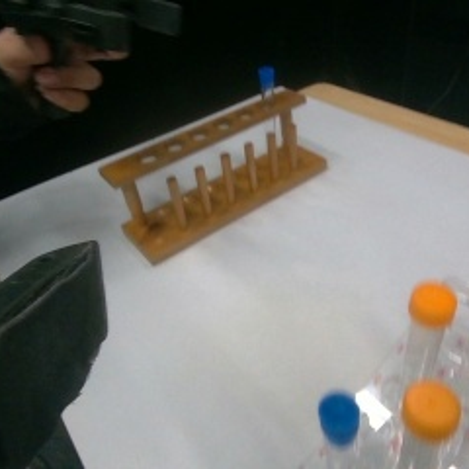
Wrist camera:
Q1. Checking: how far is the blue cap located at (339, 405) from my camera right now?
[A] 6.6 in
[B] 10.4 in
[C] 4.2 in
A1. A

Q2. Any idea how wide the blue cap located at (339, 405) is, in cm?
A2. 1.4 cm.

